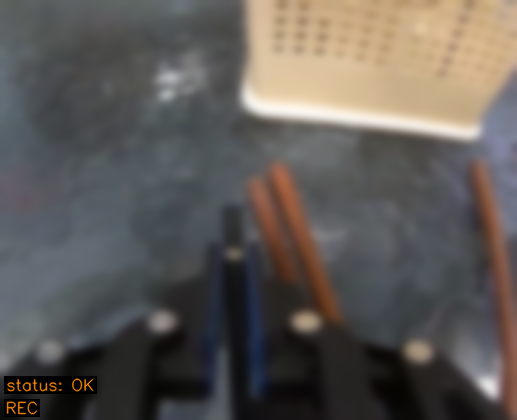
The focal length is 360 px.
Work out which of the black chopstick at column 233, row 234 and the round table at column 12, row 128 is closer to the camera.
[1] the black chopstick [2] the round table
1
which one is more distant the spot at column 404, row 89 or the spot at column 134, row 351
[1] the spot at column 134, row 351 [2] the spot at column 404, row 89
2
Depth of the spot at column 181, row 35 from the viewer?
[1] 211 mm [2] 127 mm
1
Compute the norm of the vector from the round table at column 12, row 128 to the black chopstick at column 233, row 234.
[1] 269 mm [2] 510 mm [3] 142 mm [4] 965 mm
3
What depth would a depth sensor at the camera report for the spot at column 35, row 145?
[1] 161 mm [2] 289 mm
1
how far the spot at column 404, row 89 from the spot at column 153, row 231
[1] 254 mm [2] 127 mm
2
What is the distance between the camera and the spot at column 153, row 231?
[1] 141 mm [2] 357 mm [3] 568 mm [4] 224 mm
1
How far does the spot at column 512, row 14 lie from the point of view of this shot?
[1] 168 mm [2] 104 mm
2
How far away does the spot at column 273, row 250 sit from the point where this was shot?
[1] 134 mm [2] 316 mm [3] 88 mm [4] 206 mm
1
